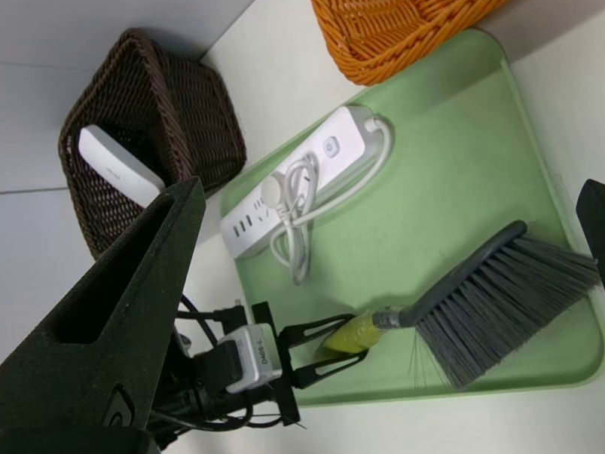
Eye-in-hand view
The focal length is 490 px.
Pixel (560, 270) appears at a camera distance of 0.300 m.
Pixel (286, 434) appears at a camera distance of 0.585 m.
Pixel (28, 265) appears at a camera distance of 0.852 m.
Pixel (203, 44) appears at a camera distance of 0.588 m.
